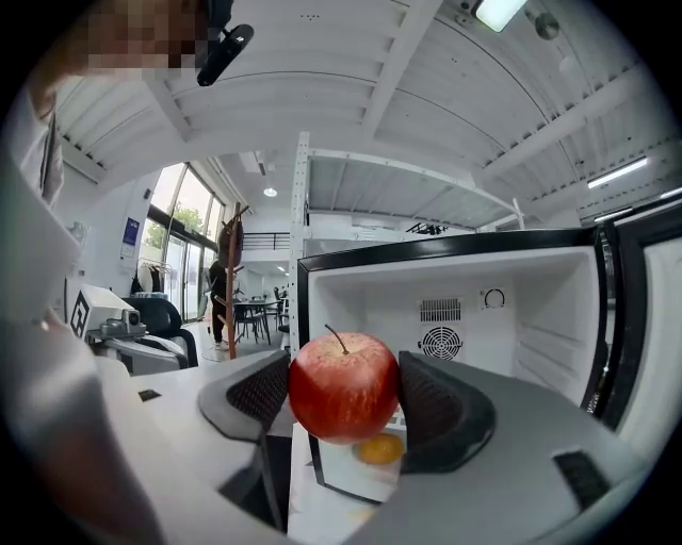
> Quick one: depth of point [207, 214]?
Approximately 422.2 cm.
> Which of point [438, 208] and point [252, 190] is at the front, depth-wise?
Point [438, 208].
> How distant is point [207, 214] from point [438, 208]?
Approximately 620.3 cm.
> Estimate the camera's range to point [416, 133].
Approximately 134.0 cm.
